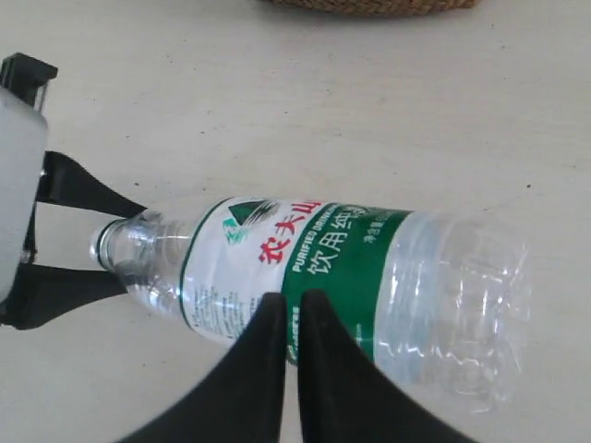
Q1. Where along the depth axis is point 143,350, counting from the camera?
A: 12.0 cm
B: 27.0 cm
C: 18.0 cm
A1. B

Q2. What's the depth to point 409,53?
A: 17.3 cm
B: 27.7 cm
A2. B

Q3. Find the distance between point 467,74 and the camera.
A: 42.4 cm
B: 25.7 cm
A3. B

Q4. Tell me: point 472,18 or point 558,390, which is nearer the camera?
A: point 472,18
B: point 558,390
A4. B

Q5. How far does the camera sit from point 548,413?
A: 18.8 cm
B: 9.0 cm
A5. A

